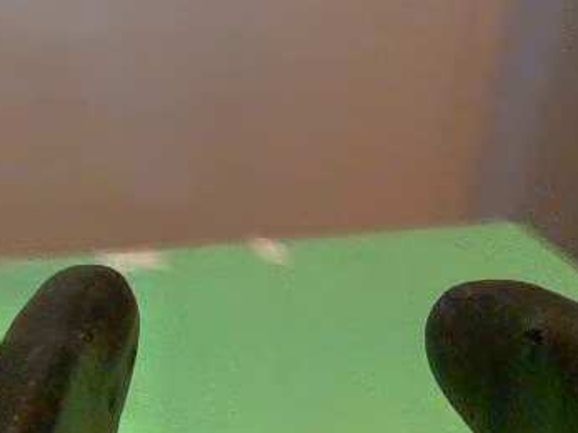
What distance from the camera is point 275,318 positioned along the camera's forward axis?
0.445 m

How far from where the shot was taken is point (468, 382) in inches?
3.74

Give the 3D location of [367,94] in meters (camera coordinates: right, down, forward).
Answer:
(0.101, -0.162, 0.923)

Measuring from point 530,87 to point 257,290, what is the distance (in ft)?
2.162

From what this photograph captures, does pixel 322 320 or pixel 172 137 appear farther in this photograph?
pixel 172 137

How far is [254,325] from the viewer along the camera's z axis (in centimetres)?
43.5

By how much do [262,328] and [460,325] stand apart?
34.4cm

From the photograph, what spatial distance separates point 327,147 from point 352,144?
0.117 ft

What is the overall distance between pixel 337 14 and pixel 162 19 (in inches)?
8.61

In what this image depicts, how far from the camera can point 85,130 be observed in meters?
0.852

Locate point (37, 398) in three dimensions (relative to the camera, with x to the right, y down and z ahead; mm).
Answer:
(-24, 17, 62)

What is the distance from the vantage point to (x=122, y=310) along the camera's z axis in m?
0.093

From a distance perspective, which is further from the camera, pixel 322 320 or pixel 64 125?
pixel 64 125

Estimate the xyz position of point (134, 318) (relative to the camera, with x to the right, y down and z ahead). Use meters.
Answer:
(-0.023, 0.015, 0.099)

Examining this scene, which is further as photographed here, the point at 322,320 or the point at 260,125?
the point at 260,125

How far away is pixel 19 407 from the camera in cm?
6.1

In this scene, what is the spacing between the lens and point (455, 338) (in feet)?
0.319

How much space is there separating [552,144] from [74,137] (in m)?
0.683

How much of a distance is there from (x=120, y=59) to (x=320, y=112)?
0.269m

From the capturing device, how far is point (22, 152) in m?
0.845

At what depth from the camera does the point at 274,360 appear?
1.321ft
